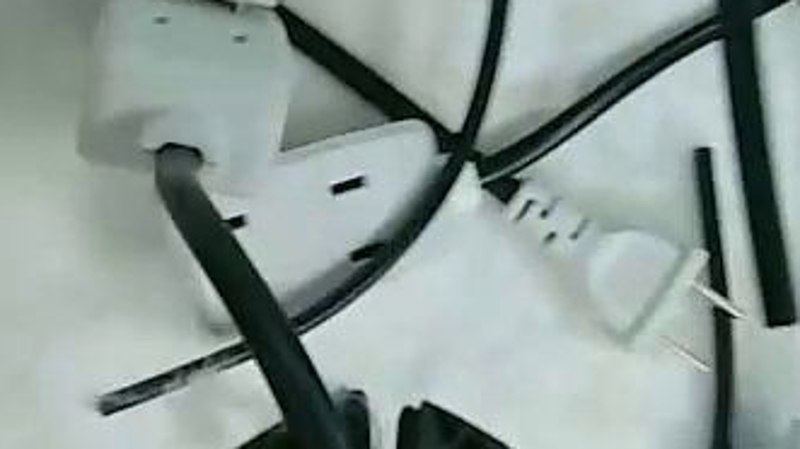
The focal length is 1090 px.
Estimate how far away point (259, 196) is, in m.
0.18
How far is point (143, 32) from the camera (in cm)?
15.4
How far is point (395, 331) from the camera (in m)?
0.21
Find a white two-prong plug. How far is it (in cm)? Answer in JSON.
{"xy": [641, 283], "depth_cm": 21.1}
